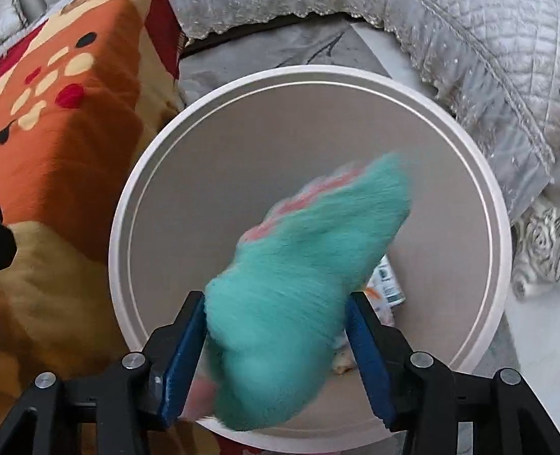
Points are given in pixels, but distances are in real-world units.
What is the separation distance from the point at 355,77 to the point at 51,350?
0.268 m

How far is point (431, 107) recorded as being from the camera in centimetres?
19.4

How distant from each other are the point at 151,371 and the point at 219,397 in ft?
0.113

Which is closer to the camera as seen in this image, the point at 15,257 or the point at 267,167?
the point at 15,257

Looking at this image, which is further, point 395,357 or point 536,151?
point 536,151

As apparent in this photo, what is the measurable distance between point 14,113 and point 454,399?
0.359m

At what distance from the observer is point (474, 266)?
0.179 meters

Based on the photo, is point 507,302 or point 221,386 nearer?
point 221,386

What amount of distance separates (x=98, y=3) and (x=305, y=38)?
2.535 ft

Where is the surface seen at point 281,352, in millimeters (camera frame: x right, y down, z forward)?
(1, 39, 94)

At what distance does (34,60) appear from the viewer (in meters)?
0.258

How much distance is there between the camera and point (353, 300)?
0.358 feet

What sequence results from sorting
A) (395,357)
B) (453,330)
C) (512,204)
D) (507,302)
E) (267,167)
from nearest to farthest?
(395,357) < (453,330) < (267,167) < (512,204) < (507,302)

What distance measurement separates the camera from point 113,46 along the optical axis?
236 mm

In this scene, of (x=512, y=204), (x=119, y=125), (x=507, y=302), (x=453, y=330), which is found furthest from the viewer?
(x=507, y=302)

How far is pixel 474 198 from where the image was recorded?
0.182m

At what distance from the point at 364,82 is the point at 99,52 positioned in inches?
9.16

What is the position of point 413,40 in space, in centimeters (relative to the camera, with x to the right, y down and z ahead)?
(33.5, -46.0, 63.0)

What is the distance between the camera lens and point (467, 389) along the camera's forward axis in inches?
2.65

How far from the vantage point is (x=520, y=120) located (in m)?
0.337

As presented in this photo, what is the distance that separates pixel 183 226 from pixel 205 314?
17.1cm

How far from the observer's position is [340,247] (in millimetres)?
113

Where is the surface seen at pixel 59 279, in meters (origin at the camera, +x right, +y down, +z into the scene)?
(-0.127, 0.031, 0.147)
